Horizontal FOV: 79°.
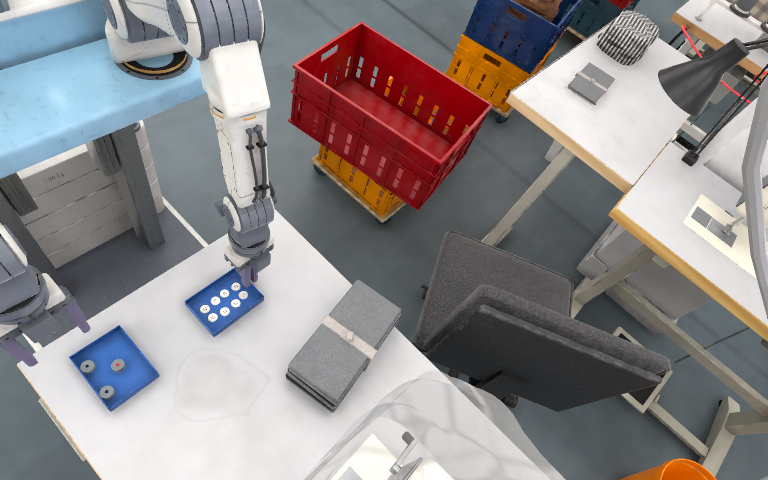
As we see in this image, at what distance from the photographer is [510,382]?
1.168 meters

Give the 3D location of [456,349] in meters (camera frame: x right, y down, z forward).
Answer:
(0.177, 0.267, 1.141)

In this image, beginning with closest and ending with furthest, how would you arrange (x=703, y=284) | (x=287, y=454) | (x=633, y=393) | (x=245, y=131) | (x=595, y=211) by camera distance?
(x=245, y=131)
(x=287, y=454)
(x=703, y=284)
(x=633, y=393)
(x=595, y=211)

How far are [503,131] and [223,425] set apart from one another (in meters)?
2.254

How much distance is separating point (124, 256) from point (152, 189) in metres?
0.232

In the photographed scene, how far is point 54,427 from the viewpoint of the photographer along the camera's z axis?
1394 mm

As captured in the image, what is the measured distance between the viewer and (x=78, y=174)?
1.241 metres

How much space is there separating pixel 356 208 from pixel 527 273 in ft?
2.807

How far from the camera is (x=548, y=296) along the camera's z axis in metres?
1.510

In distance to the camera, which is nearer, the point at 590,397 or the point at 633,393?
the point at 590,397

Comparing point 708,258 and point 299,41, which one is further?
point 299,41

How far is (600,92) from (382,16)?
176.5 cm

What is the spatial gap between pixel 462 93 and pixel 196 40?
1.348m

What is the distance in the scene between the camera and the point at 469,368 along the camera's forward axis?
1.220m

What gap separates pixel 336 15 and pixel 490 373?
244.2cm

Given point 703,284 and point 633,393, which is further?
point 633,393

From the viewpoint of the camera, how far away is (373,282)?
191.5cm

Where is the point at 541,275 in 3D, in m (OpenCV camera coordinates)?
(0.520, 0.117, 1.545)

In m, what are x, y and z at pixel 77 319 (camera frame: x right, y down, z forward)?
(-0.435, 0.113, 0.664)

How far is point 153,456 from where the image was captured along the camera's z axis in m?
0.767

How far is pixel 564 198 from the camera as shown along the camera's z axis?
2.455 meters

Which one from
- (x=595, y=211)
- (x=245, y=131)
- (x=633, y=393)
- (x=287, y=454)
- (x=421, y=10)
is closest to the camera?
(x=245, y=131)

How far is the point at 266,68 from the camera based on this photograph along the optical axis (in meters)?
2.450
